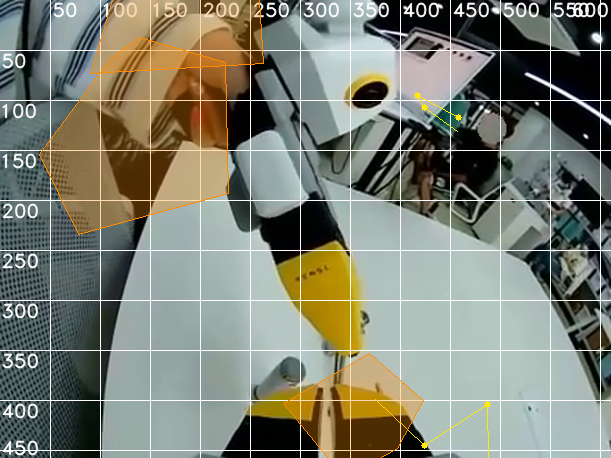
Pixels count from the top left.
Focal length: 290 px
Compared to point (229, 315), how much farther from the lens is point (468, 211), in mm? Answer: approximately 1886 mm
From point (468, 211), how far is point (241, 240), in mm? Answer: approximately 2299 mm
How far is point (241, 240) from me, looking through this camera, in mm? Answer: approximately 338 mm
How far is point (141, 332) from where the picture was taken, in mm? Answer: approximately 205 mm
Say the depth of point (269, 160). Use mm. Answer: approximately 106 mm
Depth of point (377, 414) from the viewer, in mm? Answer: approximately 77 mm
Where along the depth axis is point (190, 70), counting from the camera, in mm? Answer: approximately 137 mm
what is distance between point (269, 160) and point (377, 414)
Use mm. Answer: approximately 96 mm
